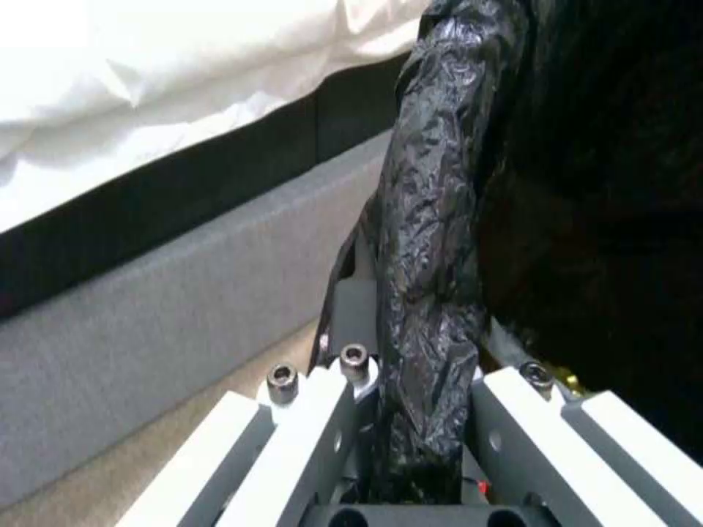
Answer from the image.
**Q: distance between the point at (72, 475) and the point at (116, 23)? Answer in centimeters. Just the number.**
38.6

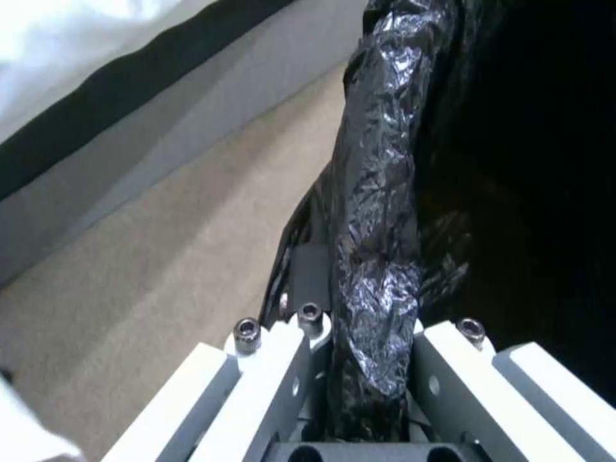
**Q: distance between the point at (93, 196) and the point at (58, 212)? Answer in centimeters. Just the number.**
4.8

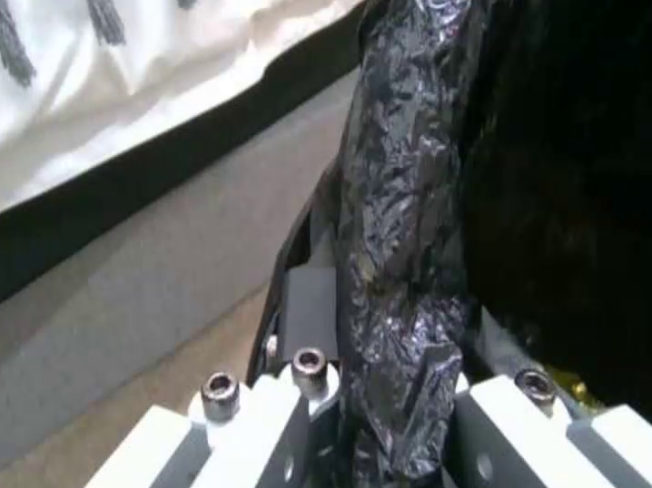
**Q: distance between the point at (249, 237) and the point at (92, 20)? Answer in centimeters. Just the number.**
32.9

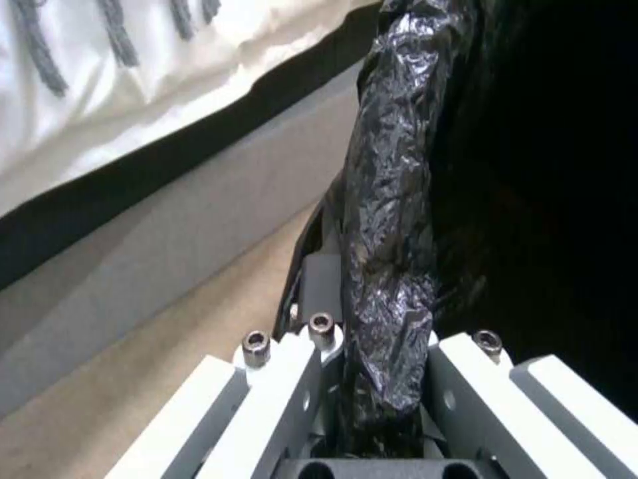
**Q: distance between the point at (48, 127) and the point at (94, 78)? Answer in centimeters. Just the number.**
4.7

